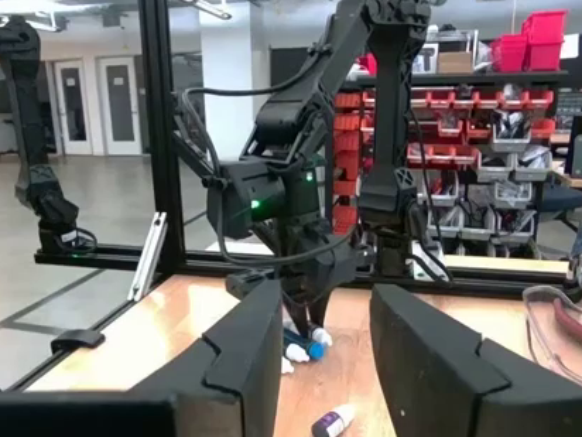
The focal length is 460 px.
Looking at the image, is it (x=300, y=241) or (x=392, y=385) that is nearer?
(x=392, y=385)

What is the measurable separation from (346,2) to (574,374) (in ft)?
1.59

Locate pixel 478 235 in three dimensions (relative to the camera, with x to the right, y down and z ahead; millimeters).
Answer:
(951, 86, 2350)

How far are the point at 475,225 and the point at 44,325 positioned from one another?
7.728 ft

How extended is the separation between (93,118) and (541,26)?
4.70 meters

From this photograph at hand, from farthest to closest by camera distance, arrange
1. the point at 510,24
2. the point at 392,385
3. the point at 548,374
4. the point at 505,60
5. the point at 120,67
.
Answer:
the point at 120,67
the point at 510,24
the point at 505,60
the point at 392,385
the point at 548,374

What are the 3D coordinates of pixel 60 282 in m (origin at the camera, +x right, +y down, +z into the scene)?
(-1.556, 0.428, 3.032)

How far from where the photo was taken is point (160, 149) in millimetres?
718

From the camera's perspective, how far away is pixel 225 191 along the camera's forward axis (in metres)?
0.45

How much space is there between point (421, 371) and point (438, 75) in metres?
2.22

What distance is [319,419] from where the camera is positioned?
1.314 ft

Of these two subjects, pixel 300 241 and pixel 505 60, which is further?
pixel 505 60

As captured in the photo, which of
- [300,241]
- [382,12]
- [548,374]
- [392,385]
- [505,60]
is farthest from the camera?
[505,60]

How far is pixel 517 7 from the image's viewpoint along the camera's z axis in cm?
427.3

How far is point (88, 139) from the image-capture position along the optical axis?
5.30m

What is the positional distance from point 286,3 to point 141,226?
3117mm

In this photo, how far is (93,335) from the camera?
557mm

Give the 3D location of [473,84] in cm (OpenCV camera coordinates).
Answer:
(82.4, -60.5, 208.3)

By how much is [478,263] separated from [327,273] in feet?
1.31

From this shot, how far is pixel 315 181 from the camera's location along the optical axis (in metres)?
0.50

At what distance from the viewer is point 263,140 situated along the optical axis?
1.646ft

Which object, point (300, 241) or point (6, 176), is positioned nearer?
point (300, 241)

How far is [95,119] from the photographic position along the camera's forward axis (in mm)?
5241
